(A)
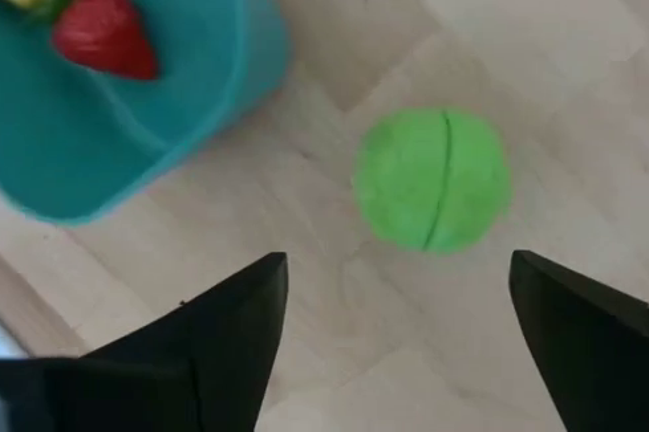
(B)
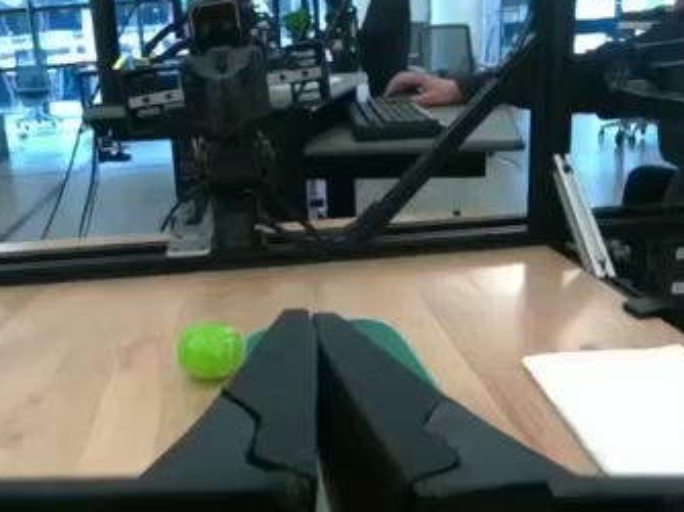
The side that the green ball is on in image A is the right.
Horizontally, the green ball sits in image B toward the left.
